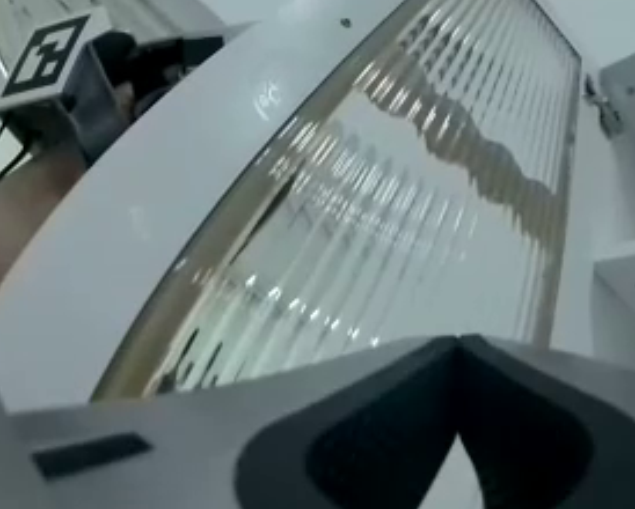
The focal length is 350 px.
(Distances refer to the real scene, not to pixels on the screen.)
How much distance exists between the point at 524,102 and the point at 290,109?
0.690 feet

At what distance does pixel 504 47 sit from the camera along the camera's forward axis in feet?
0.80

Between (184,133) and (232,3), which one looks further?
(232,3)

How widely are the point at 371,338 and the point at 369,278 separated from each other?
0.03 metres

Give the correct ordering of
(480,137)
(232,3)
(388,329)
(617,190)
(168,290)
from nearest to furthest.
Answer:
(168,290)
(388,329)
(480,137)
(617,190)
(232,3)

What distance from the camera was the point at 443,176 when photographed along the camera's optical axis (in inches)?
7.65

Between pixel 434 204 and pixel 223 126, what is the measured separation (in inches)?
4.60

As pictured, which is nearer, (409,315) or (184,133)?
(184,133)

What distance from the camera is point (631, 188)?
31.3cm

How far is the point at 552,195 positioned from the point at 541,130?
0.204 ft

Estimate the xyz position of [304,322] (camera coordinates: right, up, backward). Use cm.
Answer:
(-0.6, -2.9, -15.6)

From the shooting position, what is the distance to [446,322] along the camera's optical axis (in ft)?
0.59

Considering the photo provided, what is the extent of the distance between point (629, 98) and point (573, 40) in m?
0.13

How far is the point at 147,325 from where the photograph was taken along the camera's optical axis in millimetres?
135

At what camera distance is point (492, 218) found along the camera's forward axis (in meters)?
0.20

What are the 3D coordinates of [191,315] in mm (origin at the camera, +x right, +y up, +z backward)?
(-47, -23, -141)

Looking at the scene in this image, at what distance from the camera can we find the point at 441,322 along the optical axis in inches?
7.06

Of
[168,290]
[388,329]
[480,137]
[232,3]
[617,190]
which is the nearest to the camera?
[168,290]

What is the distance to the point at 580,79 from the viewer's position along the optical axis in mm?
293

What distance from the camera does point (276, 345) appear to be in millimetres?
150

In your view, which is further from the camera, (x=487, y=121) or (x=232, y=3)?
(x=232, y=3)

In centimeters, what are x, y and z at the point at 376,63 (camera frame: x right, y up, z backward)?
(2.9, 11.2, -18.7)

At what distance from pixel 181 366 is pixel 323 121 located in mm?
123
